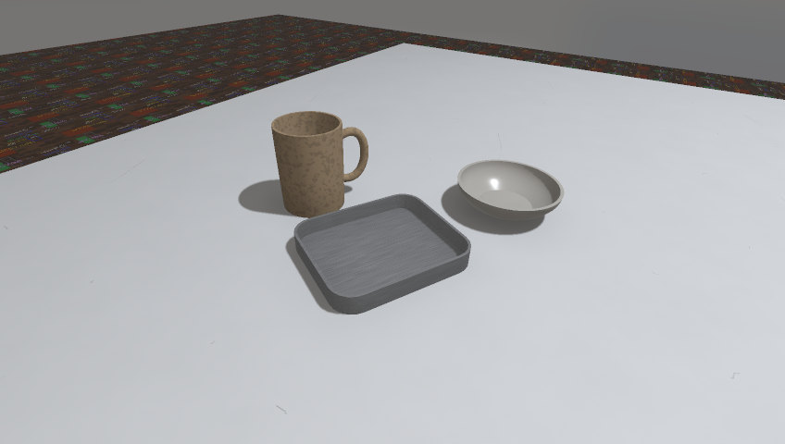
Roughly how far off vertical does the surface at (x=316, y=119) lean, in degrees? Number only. 0
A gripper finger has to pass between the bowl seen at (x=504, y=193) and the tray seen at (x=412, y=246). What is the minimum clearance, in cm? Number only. 4.1
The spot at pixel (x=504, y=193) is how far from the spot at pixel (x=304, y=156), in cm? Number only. 24.9
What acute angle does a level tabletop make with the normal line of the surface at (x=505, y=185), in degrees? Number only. 58
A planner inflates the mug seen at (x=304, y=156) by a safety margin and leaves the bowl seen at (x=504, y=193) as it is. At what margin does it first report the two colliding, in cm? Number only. 10.9
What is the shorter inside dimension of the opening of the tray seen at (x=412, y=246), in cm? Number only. 12.0
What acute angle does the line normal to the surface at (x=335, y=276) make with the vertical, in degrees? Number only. 0
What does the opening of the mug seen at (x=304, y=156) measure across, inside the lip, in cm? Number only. 6.8
